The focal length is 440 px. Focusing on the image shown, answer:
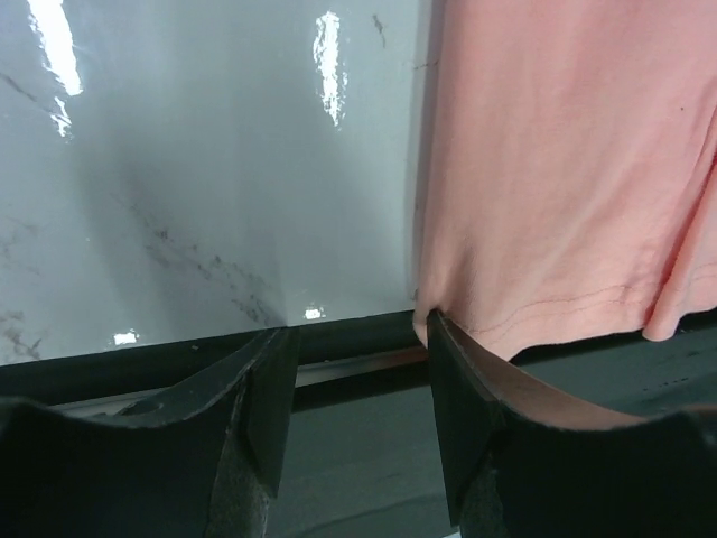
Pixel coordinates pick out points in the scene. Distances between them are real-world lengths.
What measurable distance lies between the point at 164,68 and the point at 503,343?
133mm

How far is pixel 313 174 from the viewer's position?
107mm

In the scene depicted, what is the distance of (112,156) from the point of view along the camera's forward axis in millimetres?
90

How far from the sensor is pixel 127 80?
84 millimetres

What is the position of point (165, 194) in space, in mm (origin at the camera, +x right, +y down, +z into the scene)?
(-44, -17, 97)

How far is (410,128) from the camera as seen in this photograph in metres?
0.110

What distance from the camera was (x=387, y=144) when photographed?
0.110m

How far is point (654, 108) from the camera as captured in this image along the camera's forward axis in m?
0.135

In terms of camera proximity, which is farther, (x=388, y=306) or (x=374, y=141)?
(x=388, y=306)

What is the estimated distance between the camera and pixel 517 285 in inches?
5.72

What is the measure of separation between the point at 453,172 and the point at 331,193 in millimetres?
34

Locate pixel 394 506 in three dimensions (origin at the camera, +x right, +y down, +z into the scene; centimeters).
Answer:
(1.3, 10.5, 19.5)

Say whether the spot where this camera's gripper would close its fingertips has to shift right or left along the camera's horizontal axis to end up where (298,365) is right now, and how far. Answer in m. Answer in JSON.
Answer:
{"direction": "left", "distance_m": 0.019}

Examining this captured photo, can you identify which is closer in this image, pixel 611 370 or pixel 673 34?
pixel 673 34

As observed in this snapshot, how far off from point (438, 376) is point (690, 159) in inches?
4.60

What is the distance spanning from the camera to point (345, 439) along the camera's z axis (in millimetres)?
160

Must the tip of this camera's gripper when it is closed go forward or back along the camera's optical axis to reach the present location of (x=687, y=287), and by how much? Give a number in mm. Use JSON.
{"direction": "forward", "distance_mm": 23}

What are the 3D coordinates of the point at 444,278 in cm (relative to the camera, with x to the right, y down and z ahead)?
(2.4, 0.2, 13.6)

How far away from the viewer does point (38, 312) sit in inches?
3.97

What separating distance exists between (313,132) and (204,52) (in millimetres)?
28

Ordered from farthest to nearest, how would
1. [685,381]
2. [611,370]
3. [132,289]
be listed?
[685,381], [611,370], [132,289]

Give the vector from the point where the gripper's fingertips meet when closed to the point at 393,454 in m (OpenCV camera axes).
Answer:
(0.013, 0.055, 0.026)

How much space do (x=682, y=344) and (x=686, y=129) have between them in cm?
12.7

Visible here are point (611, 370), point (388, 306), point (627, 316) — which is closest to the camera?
point (388, 306)

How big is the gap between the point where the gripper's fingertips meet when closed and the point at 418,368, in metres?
0.030

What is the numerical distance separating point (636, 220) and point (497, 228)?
6.2 cm

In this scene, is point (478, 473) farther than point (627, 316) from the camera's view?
No
